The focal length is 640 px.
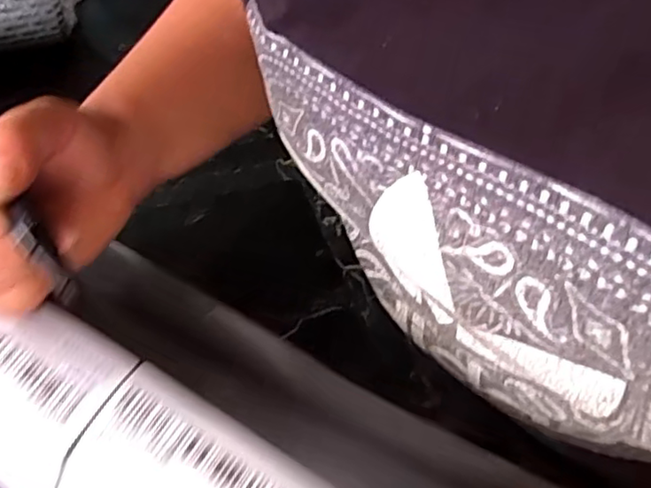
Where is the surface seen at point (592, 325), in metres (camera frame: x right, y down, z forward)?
(0.077, 0.023, 0.202)

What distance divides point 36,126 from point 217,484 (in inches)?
6.40

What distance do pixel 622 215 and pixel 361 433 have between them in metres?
0.18

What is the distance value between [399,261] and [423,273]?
1.5 cm

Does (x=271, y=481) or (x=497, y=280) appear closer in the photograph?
(x=497, y=280)

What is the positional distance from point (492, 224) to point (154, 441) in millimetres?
160

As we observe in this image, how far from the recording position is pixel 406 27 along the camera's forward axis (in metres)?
0.21

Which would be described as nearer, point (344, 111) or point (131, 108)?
point (344, 111)

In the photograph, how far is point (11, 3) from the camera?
0.54m

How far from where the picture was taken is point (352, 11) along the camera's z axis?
8.82 inches

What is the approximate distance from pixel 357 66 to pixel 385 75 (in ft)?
0.04

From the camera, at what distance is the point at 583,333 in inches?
8.12

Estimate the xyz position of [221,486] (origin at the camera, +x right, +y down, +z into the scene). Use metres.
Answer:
(-0.041, 0.092, 0.257)

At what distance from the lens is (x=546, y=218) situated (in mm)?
199

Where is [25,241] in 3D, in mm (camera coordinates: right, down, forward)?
(-118, -1, 242)

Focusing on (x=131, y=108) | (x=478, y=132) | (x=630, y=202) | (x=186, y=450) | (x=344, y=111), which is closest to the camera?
(x=630, y=202)

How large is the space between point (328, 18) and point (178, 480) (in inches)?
7.38

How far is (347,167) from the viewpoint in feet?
0.84

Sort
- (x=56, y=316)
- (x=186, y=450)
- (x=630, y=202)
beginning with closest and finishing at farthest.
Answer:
(x=630, y=202) < (x=186, y=450) < (x=56, y=316)

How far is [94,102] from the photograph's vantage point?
1.099 ft

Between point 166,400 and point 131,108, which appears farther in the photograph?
point 131,108

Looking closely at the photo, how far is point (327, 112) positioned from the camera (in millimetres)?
249

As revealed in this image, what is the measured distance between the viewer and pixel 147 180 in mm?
336
